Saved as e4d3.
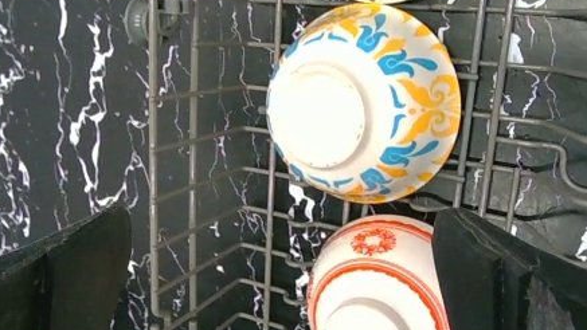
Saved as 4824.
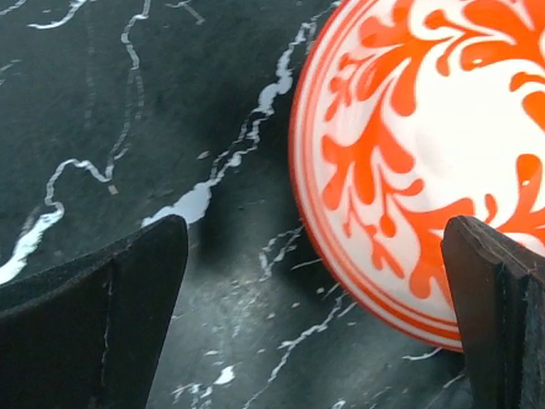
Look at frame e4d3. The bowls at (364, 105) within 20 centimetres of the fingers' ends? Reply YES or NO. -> YES
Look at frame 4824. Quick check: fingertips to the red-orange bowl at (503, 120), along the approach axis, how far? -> roughly 3.7 centimetres
